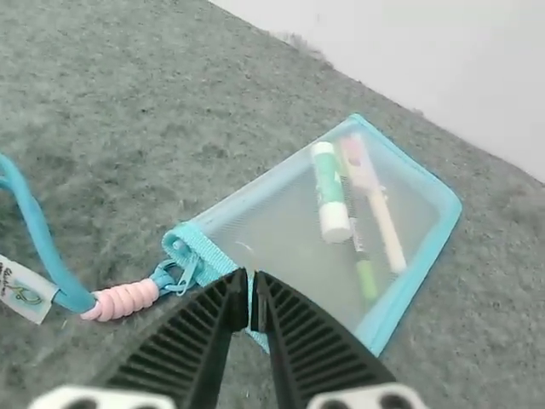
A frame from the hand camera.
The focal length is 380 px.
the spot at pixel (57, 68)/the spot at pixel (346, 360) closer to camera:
spot at pixel (346, 360)
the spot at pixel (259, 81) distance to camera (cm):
39
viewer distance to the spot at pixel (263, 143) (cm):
34
